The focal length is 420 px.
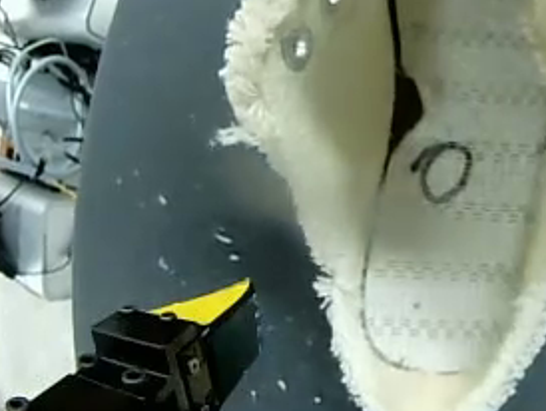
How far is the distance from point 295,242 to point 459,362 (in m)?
0.085

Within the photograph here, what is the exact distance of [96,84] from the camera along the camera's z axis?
21.9 cm

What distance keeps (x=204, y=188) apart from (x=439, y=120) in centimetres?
10.9

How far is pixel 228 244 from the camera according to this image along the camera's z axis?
0.633 ft

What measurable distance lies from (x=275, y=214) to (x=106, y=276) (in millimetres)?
109

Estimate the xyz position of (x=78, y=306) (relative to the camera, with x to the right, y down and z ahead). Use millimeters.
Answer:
(-121, 61, 231)

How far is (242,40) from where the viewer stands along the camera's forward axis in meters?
0.081

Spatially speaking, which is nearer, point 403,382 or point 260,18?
point 260,18

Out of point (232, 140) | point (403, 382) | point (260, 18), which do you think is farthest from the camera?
point (232, 140)

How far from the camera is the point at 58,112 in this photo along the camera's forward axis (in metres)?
0.932

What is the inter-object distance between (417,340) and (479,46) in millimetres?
122

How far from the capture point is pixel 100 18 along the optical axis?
80.0 centimetres

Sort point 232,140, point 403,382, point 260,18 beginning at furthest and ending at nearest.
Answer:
point 232,140 → point 403,382 → point 260,18

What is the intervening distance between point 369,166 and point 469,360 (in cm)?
8.9

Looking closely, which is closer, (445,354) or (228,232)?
(445,354)

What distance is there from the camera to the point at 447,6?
0.149 m

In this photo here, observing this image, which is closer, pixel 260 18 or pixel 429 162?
pixel 260 18

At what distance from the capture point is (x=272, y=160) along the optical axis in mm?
97

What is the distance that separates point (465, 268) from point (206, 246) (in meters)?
0.115

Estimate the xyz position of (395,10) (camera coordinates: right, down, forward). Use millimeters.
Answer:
(48, -81, 156)

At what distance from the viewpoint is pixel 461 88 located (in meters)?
0.148

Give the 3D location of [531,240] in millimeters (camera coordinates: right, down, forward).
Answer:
(98, 16, 141)

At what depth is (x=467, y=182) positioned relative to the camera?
14.8cm
